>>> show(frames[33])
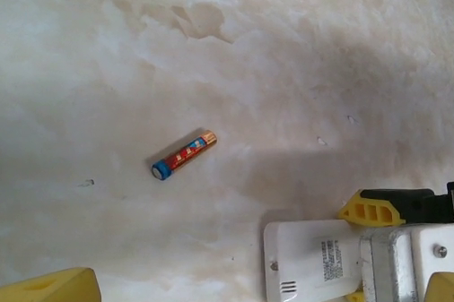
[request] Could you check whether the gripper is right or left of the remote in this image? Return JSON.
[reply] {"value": "left"}
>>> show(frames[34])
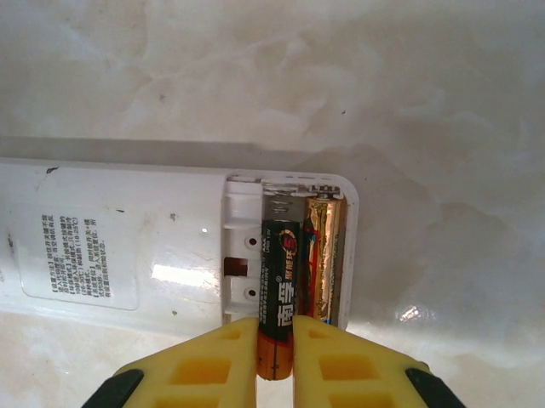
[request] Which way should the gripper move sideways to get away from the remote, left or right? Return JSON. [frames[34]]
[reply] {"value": "right"}
